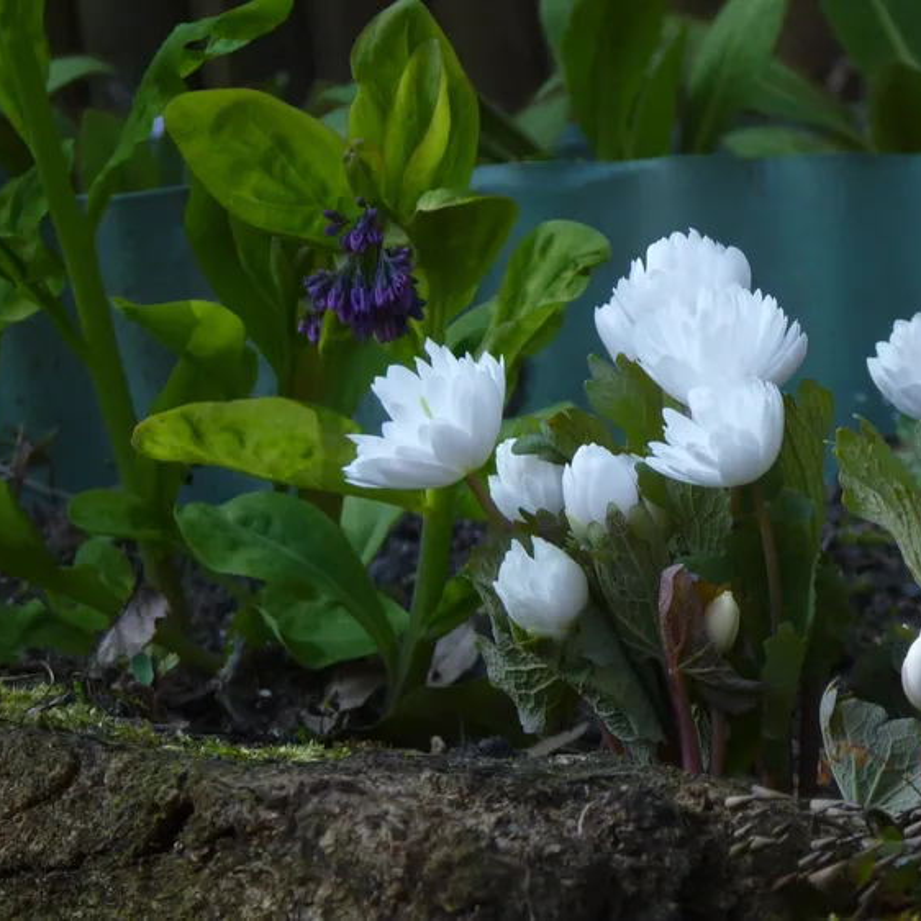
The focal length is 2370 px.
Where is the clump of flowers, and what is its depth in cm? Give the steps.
Location: (362, 282)
Endpoints: (359, 199), (366, 338)
Size in the image = sqrt((366 - 359)^2 + (338 - 199)^2) = 139 px
Real size ≈ 3.7 cm
Distance = focal length * real size / size in the image = 2370 * 3.7 / 139 = 63.1 cm
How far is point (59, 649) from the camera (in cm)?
77.1
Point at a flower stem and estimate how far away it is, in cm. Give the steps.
Location: (87, 295)
Endpoints: (38, 105), (140, 495)
Size in the image = sqrt((140 - 38)^2 + (495 - 105)^2) = 403 px
Real size ≈ 12.7 cm
Distance = focal length * real size / size in the image = 2370 * 12.7 / 403 = 74.7 cm
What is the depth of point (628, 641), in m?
0.613
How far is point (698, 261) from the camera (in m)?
0.613
